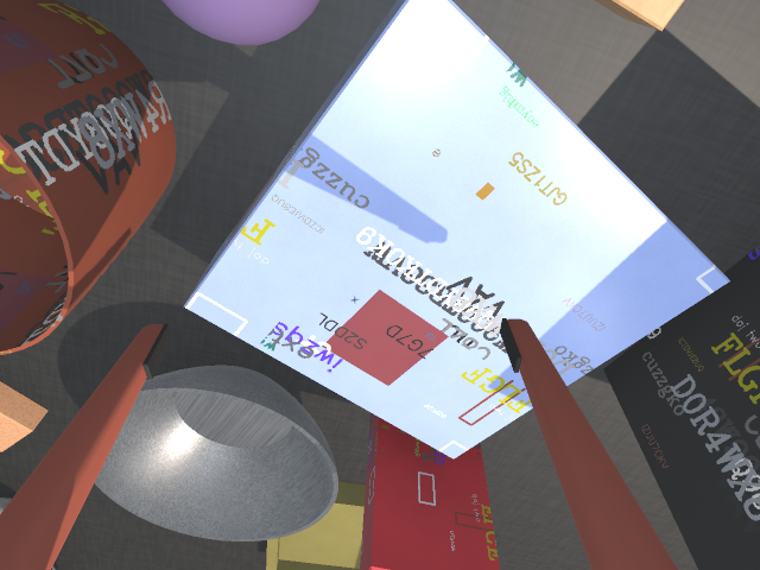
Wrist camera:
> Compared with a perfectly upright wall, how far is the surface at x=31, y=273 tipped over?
Approx. 3°.
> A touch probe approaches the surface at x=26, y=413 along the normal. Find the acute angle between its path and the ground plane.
Approx. 0°.
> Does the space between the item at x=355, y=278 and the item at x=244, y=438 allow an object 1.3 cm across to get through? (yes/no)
Yes.
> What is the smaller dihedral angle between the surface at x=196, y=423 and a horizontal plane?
Approx. 1°.
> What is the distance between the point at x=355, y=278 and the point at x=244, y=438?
Approx. 18.2 cm.
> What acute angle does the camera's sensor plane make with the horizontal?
Approx. 35°.
